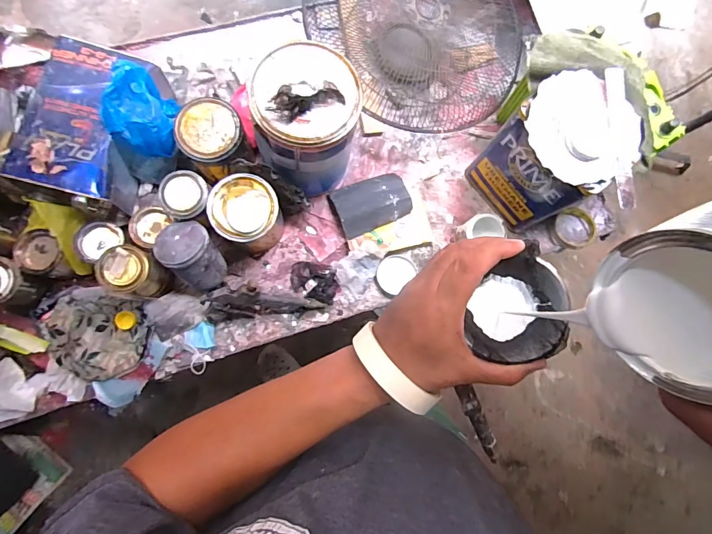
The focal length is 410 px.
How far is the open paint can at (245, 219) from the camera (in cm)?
68.3
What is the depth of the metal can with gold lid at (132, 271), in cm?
64.7
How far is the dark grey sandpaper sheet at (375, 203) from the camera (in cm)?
76.0
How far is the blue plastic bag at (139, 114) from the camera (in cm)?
63.5
